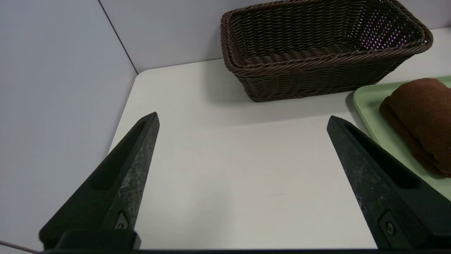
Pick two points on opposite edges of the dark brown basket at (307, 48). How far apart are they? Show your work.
True span ≈ 29.5 cm
Edge pixels: (223, 56), (431, 33)
Span in pixels = √((431 − 223)² + (56 − 33)²) = 209 px
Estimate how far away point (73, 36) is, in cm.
35.0
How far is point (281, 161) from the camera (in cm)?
33.4
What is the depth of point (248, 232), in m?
0.279
